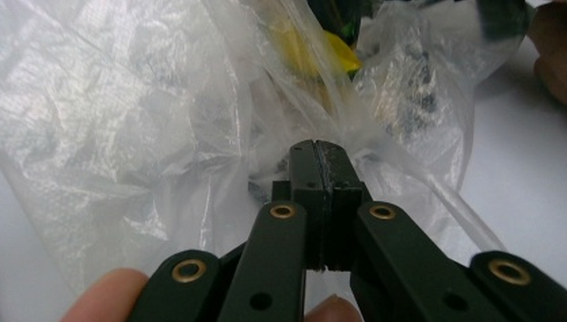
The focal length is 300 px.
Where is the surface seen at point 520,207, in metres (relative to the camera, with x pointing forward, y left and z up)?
(0.121, -0.099, -0.019)

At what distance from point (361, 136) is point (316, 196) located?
6.2cm

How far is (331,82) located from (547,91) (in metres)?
0.12

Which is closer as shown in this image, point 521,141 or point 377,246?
point 377,246

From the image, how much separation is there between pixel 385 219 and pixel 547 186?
0.352 feet

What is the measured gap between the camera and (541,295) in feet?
0.16

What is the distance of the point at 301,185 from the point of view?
0.08 m

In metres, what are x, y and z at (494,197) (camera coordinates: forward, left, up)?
(0.125, -0.091, -0.016)

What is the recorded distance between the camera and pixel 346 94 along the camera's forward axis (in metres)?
0.13

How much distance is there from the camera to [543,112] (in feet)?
0.49

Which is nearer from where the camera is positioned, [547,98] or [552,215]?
[552,215]

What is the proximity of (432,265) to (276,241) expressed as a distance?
3.0 cm

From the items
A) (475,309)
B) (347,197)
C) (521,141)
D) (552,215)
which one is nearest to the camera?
(475,309)

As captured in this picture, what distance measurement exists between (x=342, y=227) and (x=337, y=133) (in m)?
0.06

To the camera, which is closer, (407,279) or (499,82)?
(407,279)

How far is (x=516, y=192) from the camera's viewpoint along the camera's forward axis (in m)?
0.13

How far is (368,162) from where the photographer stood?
0.13m

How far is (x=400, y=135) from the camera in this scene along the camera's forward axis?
0.14 meters

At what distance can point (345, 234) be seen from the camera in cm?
8.0

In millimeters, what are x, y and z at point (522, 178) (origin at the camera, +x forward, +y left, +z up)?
(129, -106, -8)

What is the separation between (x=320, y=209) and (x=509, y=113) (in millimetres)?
134

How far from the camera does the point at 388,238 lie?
62mm

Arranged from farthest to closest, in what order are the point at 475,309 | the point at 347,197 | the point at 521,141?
the point at 521,141 > the point at 347,197 > the point at 475,309
